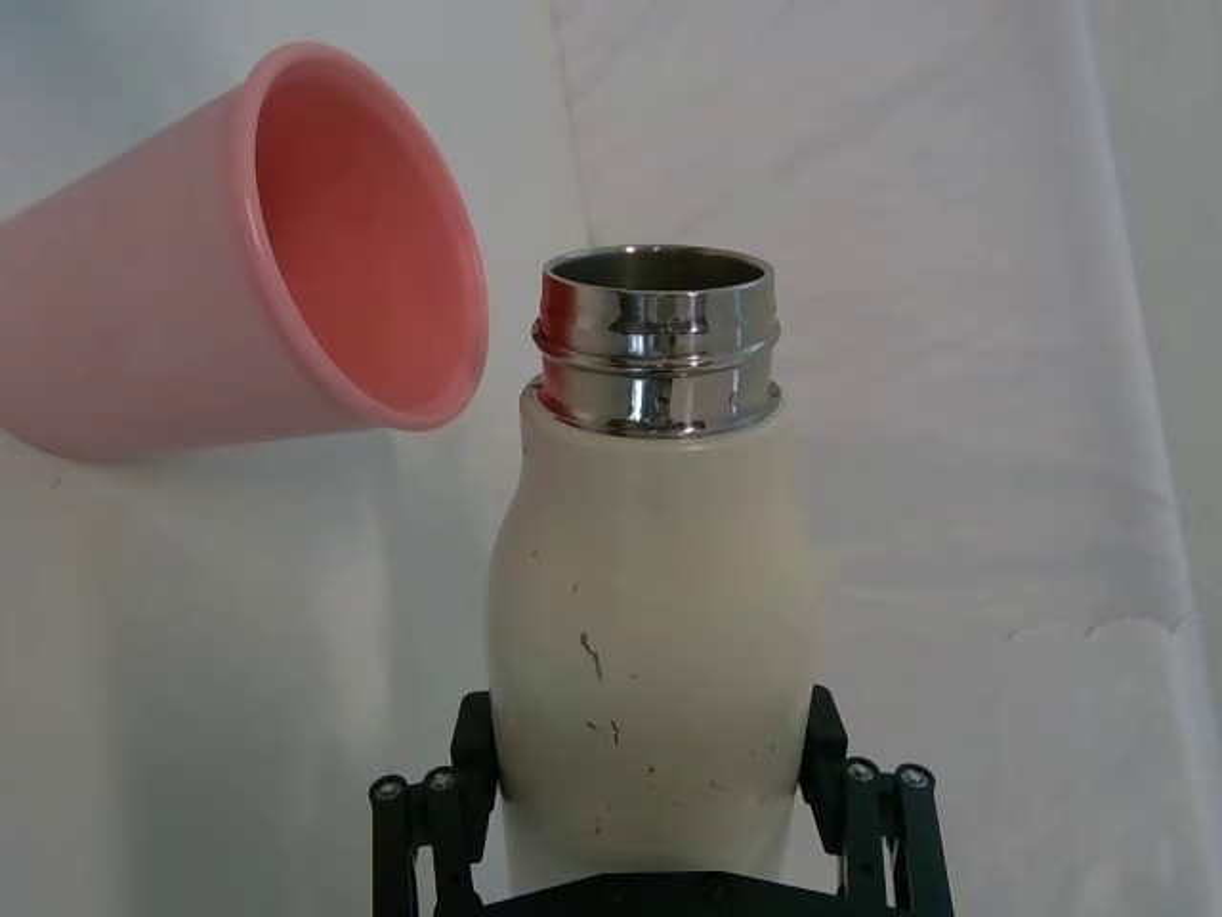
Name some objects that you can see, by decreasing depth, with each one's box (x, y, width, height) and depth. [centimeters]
1. white cloth: [554, 0, 668, 917], 42.5 cm
2. white cloth: [0, 0, 584, 917], 18.1 cm
3. pink plastic cup: [0, 44, 487, 416], 16.7 cm

